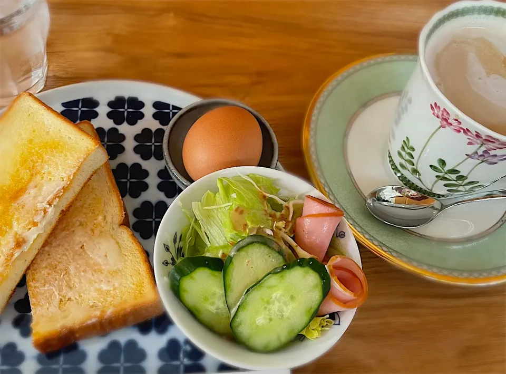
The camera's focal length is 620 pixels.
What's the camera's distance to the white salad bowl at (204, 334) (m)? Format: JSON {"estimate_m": 0.321}
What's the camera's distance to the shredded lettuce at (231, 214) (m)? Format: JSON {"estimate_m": 0.347}
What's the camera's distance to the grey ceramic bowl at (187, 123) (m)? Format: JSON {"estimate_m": 0.415}
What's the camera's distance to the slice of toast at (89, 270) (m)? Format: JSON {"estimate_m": 0.380}
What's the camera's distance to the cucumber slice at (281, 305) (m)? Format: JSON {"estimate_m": 0.309}
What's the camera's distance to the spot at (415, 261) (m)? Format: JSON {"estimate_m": 0.365}
